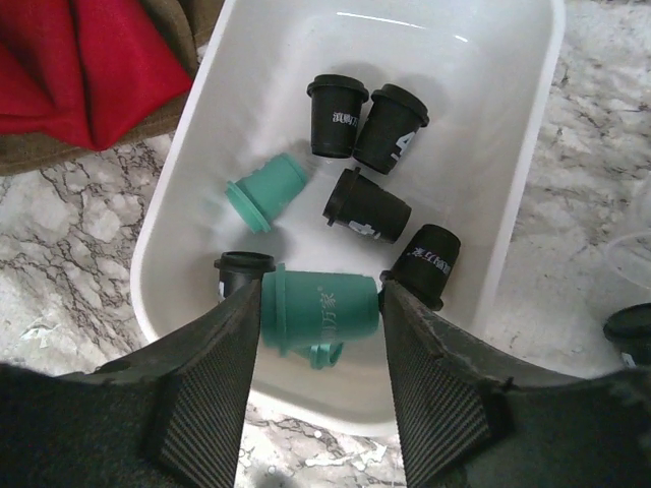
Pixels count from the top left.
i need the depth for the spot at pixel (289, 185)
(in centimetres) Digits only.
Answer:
22.8
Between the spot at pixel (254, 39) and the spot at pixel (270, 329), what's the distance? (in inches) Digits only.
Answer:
6.9
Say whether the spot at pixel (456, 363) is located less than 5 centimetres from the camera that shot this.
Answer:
no
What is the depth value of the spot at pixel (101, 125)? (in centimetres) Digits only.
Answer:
26.1
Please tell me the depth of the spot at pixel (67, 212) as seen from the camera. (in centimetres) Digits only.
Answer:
27.0
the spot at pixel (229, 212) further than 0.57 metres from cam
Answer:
no
